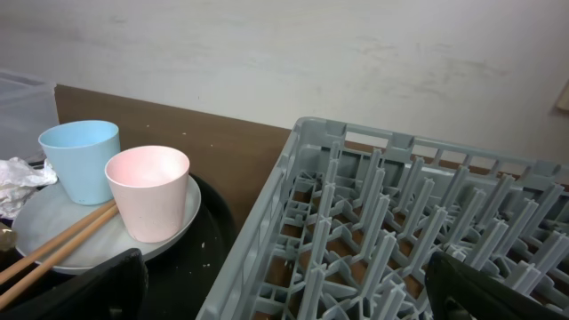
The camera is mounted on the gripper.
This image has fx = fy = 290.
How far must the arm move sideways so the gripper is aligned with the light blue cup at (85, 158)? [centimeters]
Roughly 21.2 cm to the left for the light blue cup at (85, 158).

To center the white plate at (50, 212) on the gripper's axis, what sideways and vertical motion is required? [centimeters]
The sideways and vertical offset from the gripper's axis to the white plate at (50, 212) is 26.5 cm to the left and 11.9 cm down.

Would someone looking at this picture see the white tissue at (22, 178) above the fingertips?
Yes.

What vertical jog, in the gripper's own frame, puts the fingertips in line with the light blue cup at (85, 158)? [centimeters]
The up/down move of the end effector in its own frame that lines it up with the light blue cup at (85, 158) is 5.6 cm down.

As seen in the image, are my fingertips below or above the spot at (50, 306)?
In the image, the fingertips are above the spot at (50, 306).

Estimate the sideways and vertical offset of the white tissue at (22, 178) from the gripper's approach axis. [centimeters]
The sideways and vertical offset from the gripper's axis to the white tissue at (22, 178) is 29.3 cm to the left and 8.2 cm down.

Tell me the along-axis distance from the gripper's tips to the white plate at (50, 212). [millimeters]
Close to 196 mm.

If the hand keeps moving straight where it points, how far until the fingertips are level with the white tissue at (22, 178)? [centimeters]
Estimated 20.9 cm.

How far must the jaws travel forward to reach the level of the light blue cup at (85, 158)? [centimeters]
20.6 cm in the pointing direction.

